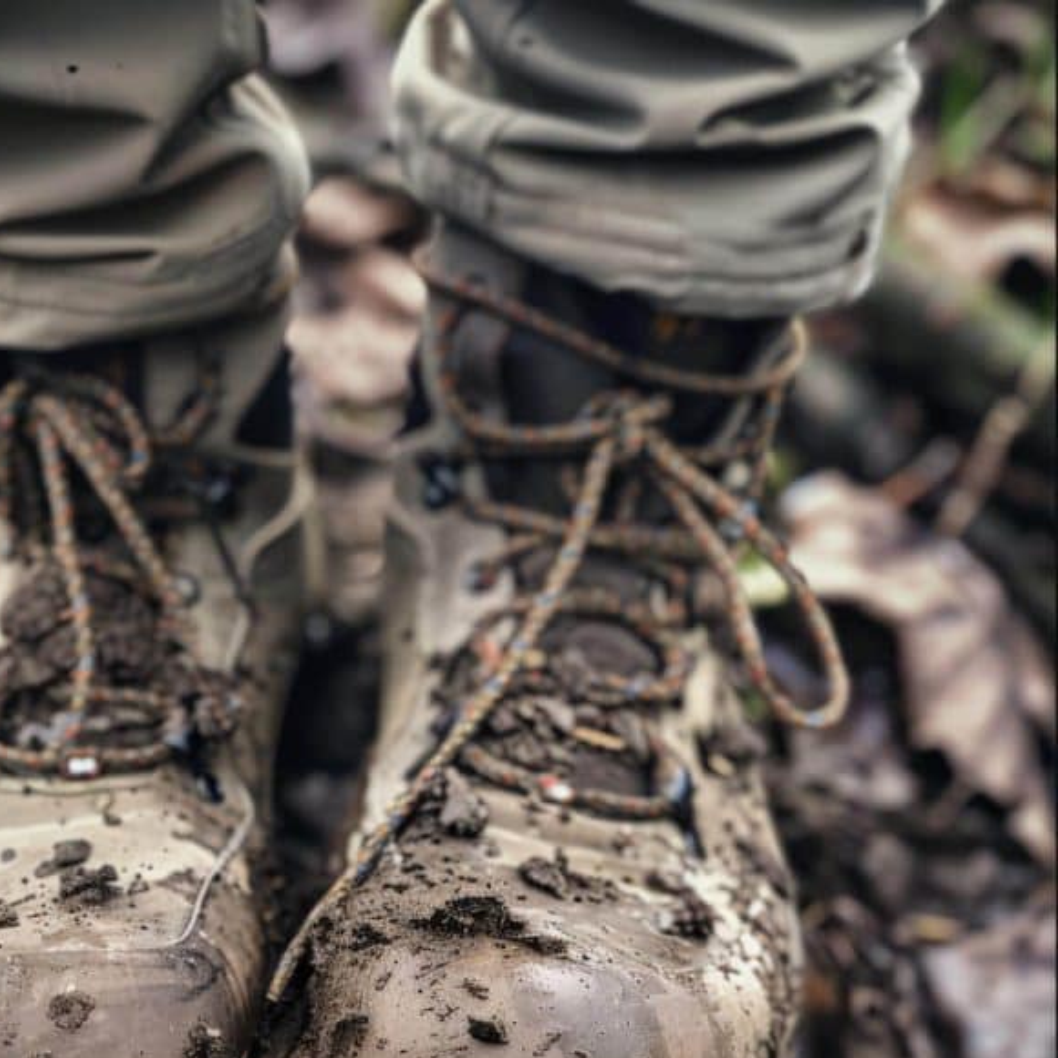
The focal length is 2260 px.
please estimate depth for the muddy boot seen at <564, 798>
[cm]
55.7 cm
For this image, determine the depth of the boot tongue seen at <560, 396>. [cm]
60.2 cm
